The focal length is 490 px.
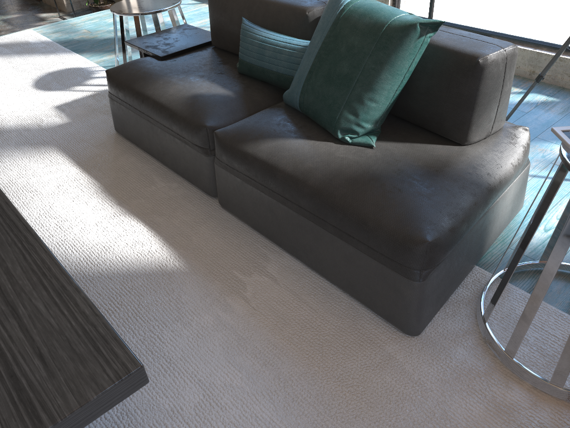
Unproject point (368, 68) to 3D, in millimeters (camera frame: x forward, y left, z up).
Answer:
(1650, -278, 485)

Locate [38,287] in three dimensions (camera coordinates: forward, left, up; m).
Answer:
(1.35, 0.68, -0.20)

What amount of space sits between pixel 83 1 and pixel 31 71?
3886 mm

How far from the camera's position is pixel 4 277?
4.58 feet

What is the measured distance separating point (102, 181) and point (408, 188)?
4.97 ft

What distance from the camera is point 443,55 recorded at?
1.65 meters

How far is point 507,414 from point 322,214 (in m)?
0.77

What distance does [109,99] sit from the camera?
2.63 meters

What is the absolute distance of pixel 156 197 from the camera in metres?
2.23

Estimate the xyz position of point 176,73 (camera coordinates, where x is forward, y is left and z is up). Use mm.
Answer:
(2389, 524, 680)

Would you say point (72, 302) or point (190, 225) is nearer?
point (72, 302)

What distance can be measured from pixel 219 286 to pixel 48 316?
603mm

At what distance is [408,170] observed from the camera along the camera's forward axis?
1.59 meters

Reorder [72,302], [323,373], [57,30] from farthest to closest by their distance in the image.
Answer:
[57,30], [323,373], [72,302]

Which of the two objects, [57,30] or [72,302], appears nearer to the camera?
[72,302]

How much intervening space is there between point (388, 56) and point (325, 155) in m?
0.38

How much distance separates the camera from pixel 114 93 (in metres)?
2.54

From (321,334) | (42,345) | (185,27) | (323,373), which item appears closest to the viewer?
(42,345)

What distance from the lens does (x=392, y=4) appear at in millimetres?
3586

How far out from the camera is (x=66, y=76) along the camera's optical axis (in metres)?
3.54

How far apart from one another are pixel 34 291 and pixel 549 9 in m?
3.01

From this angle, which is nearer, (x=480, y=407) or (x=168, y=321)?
(x=480, y=407)

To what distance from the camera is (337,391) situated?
1.39m
